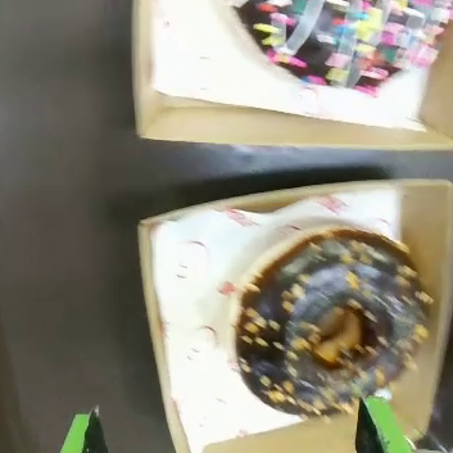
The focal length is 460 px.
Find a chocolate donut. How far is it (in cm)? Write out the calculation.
Pixel: (330, 318)
Endpoints: (240, 369), (417, 274)
Size in pixels = sqrt((417 - 240)^2 + (369 - 274)^2) = 201 px
Physical size: about 8.9 cm
Depth = focal length * physical size / size in pixels = 460 * 8.9 / 201 = 20.4 cm
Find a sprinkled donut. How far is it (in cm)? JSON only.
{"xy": [333, 36], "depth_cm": 14.7}
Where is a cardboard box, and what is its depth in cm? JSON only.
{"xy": [313, 445], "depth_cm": 23.6}
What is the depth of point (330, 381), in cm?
20.3
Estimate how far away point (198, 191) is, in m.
0.200
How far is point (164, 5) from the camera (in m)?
0.160
